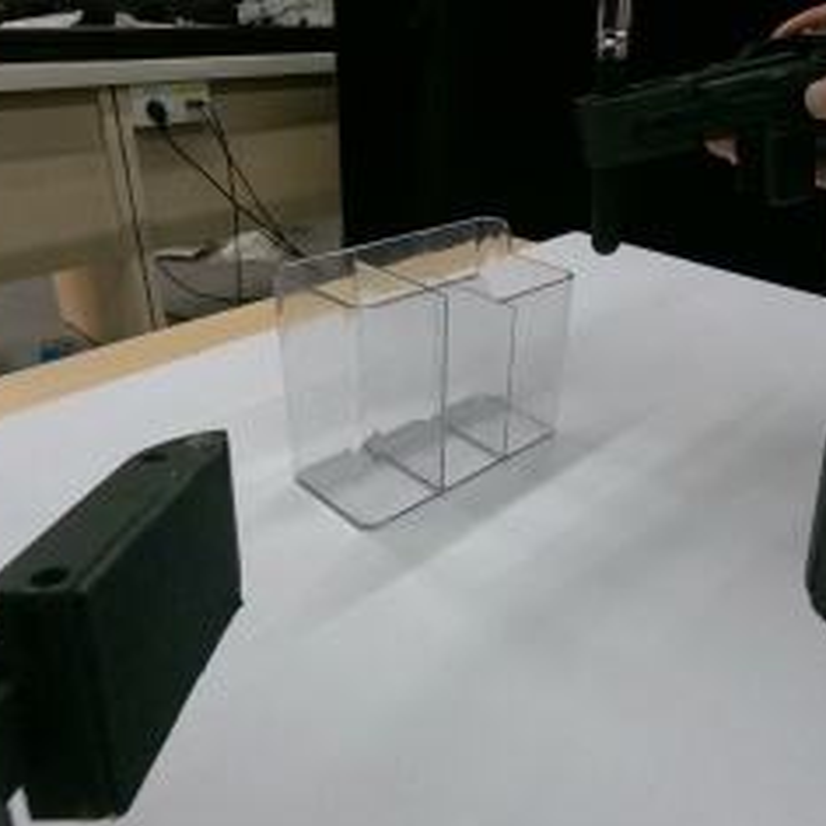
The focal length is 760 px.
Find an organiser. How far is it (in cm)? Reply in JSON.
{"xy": [421, 313], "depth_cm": 29.1}
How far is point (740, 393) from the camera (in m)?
0.448
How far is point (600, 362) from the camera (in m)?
0.477
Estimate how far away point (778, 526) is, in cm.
33.8
